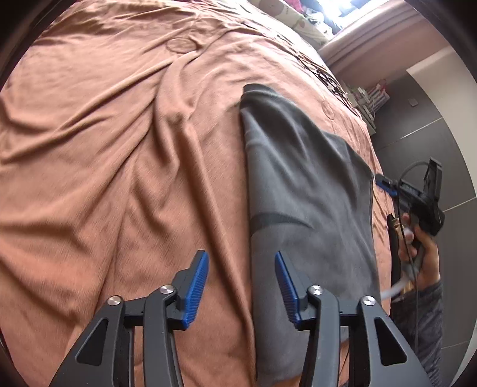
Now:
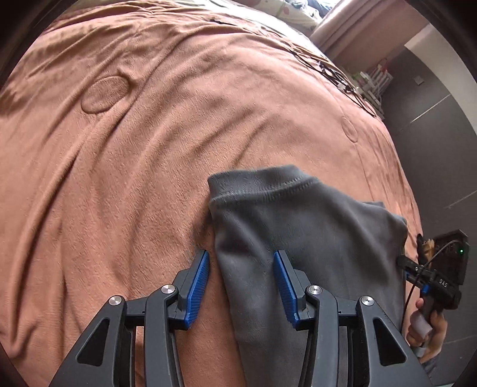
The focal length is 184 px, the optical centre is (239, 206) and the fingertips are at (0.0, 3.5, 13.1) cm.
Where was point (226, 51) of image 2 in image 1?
[251, 45]
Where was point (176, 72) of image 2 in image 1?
[223, 48]
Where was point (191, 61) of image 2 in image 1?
[232, 45]
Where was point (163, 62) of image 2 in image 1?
[216, 41]
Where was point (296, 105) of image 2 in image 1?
[289, 83]
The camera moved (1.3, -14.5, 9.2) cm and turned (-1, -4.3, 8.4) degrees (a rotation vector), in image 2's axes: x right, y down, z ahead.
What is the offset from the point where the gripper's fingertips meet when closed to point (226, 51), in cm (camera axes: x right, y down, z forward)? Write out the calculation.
In image 1: (251, 45)
Lens distortion: too large to triangulate
Depth by eye ≈ 18.8 cm
Right of the camera ≈ -1.9 cm
Down from the camera ≈ -21.7 cm
From the fingertips = (right, down, depth) − fingertips = (-1.9, -21.7, 18.8) − (0.0, 3.5, 13.1) = (-1.9, -25.2, 5.7) cm
Is that point where the fingertips would close? no
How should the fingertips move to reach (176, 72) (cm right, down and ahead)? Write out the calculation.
In image 1: (223, 48)
Lens distortion: too large to triangulate
Depth by eye ≈ 14.7 cm
Right of the camera ≈ -6.6 cm
Down from the camera ≈ -14.1 cm
From the fingertips = (right, down, depth) − fingertips = (-6.6, -14.1, 14.7) − (0.0, 3.5, 13.1) = (-6.6, -17.6, 1.6) cm
Is that point where the fingertips would close? no
